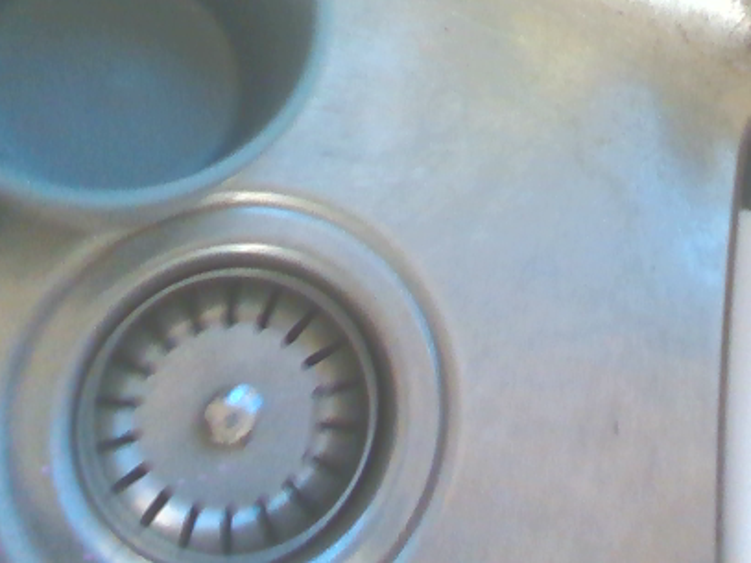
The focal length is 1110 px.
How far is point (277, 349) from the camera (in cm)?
32.0
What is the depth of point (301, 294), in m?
0.324
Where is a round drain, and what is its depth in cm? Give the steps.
Position in the image: (231, 407)
Edges: (8, 377), (441, 377)
Span in the image = 441 − 8 = 433 px
Physical span ≈ 11.7 cm
Distance from the camera = focal length × physical span ÷ span in the image = 1110 × 11.7 ÷ 433 = 30.0 cm
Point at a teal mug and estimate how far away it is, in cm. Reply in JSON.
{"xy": [102, 8], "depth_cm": 32.2}
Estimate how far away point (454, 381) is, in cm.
33.0
